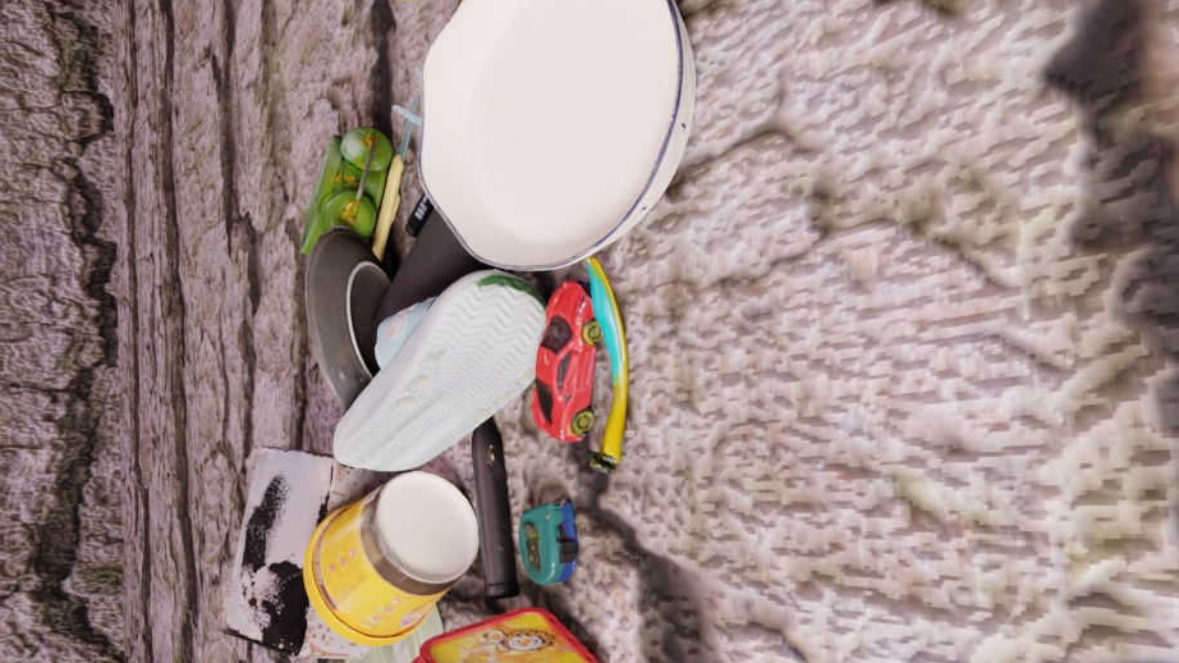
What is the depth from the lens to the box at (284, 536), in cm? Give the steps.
Edge pixels: (299, 450), (299, 657)
True size across the view ≈ 19.7 cm
Apparent size = 657 - 450 = 207 px
Focal length ≈ 1170 px
Distance = focal length × true size / apparent size = 1170 × 19.7 / 207 = 111.3 cm
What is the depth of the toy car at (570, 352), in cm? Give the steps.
Edge pixels: (573, 281), (560, 441)
True size across the view ≈ 10.6 cm
Apparent size = √((573 - 560)² + (441 - 281)²) = 161 px
Distance = focal length × true size / apparent size = 1170 × 10.6 / 161 = 77.0 cm
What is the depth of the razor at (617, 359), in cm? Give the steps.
Edge pixels: (602, 265), (606, 473)
True size across the view ≈ 12.9 cm
Apparent size = √((606 - 602)² + (473 - 265)²) = 208 px
Distance = focal length × true size / apparent size = 1170 × 12.9 / 208 = 72.6 cm
